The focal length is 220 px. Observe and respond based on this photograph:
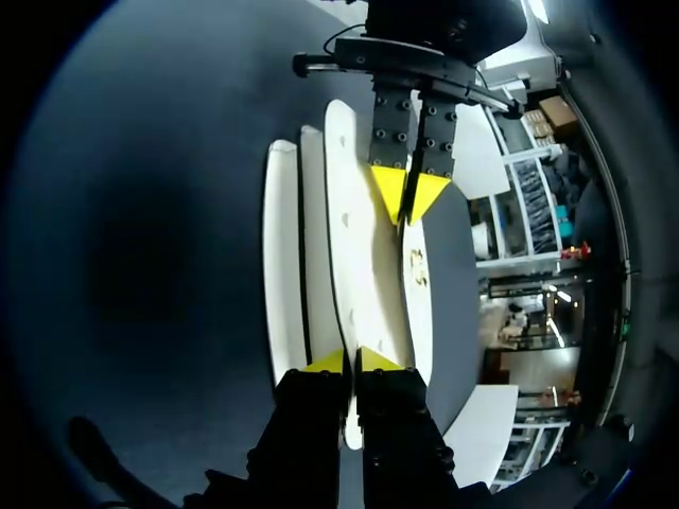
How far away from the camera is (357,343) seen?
10.7 cm

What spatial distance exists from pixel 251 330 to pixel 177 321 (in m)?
0.046

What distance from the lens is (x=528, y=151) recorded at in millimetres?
1741

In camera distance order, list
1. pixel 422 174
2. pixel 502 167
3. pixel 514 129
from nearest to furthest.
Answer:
pixel 422 174 < pixel 502 167 < pixel 514 129

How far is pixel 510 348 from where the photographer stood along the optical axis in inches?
120.72

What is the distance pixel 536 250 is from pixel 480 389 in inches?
79.60

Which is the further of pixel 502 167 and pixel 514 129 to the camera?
pixel 514 129

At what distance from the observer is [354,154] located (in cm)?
12.7

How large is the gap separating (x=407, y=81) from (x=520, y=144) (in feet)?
10.423

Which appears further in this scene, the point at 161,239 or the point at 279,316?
the point at 279,316

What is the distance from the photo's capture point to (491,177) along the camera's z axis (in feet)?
1.484

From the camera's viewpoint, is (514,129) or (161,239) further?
(514,129)

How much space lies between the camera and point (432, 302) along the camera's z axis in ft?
1.016

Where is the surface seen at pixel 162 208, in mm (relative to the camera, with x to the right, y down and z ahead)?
(-101, -30, 87)

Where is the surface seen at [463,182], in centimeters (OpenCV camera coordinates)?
(28.6, -20.5, 49.8)

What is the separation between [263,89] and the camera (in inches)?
5.38

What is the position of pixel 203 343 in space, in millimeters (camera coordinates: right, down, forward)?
(-80, 43, 97)

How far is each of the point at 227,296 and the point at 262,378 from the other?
0.181 feet

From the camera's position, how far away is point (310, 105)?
17.5cm

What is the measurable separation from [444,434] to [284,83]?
0.612m

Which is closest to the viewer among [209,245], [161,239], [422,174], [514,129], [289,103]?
[161,239]

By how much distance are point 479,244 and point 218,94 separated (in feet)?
8.129

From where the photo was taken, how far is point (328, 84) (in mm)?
198
